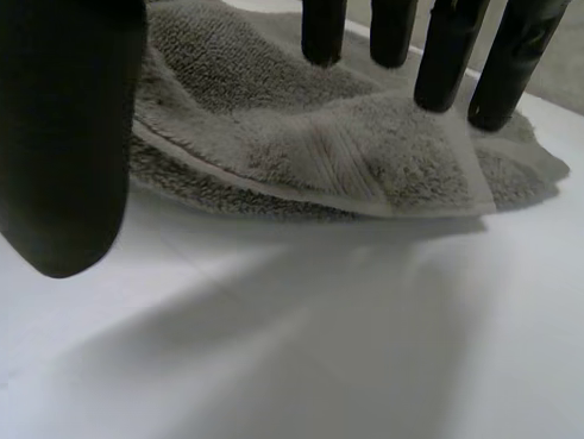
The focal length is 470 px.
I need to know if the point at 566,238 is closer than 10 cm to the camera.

no

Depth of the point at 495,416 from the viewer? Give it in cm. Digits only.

14.8

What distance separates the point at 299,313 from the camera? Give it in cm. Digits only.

16.2

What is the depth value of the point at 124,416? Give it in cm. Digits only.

12.1

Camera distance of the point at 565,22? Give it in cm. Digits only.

52.3

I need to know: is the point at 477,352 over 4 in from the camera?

yes

